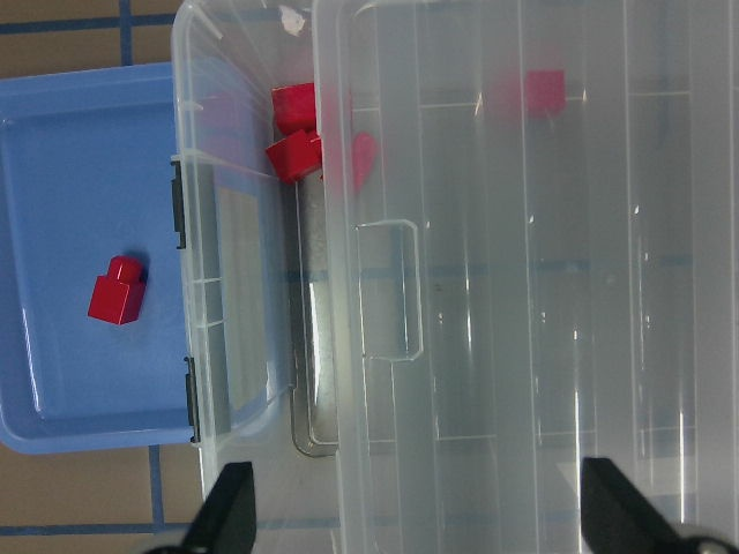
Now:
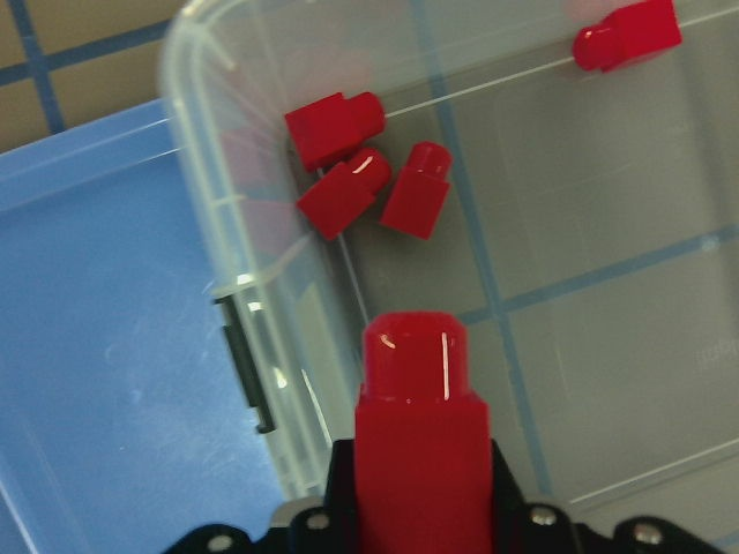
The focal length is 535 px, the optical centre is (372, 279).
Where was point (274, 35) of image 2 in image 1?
[256, 26]
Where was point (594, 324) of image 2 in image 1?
[467, 302]
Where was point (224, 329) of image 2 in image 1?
[172, 182]
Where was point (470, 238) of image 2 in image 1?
[389, 212]
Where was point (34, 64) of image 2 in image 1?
[123, 19]
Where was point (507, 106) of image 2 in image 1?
[437, 124]
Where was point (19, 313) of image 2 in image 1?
[64, 181]
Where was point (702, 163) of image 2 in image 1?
[578, 202]
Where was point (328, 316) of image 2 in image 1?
[264, 231]
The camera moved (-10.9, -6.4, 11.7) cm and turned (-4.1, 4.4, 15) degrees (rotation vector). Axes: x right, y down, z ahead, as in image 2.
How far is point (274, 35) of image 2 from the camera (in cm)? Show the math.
Same point in image 1: (256, 26)
Lens distortion: small
With the camera's turn undone = (256, 26) rotated by (4.1, -4.4, -15) degrees = (136, 18)
Disparity in x = 136 - 274 = -138 px
Pixels from centre = 136 - 372 = -236 px
Depth = (focal length * move right - pixels from centre * move ahead) / disparity = (535 * (-10.9) - (-236) * 11.7) / (-138) = (-5831.5 - (-2761.2)) / (-138) = -3070.3 / (-138) = 22.2 cm
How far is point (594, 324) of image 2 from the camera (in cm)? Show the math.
Same point in image 1: (467, 302)
Lens distortion: small
With the camera's turn undone = (467, 302) rotated by (4.1, -4.4, -15) degrees = (423, 244)
Disparity in x = 423 - 594 = -171 px
Pixels from centre = 423 - 372 = 51 px
Depth = (focal length * move right - pixels from centre * move ahead) / disparity = (535 * (-10.9) - 51 * 11.7) / (-171) = (-5831.5 - 596.7) / (-171) = -6428.2 / (-171) = 37.6 cm
